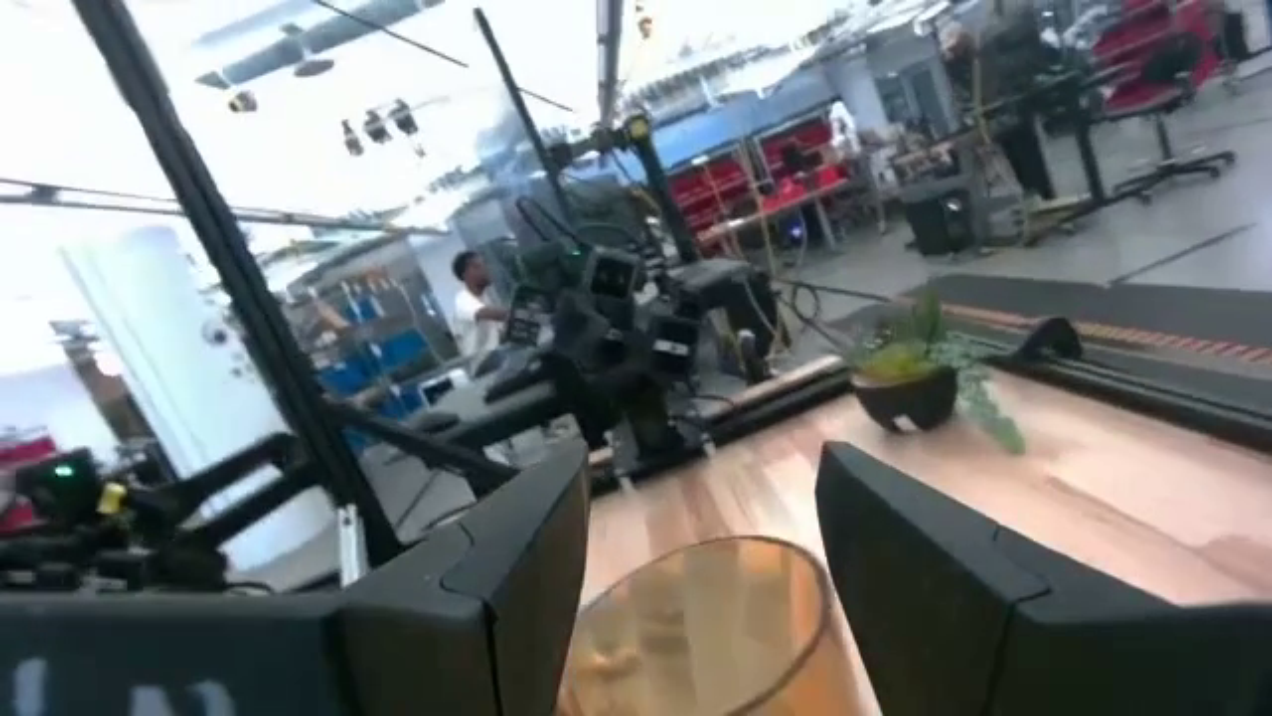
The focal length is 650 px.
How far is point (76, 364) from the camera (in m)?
3.519
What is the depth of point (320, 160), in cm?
427.2
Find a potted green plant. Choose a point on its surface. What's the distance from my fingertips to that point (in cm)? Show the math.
Where the fingertips would meet: at (704, 471), depth ≈ 10.9 cm
Potted green plant: at (921, 376), depth ≈ 59.2 cm
Forward = object depth − fingertip depth = 59.2 − 10.9 = 48.3 cm
Right of the fingertips ≈ 24.7 cm
Down from the fingertips ≈ -0.4 cm
Total distance = √(forward² + right² + down²) = √(48.3² + 24.7² + (-0.4)²) = 54.3 cm
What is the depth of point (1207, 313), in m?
2.555
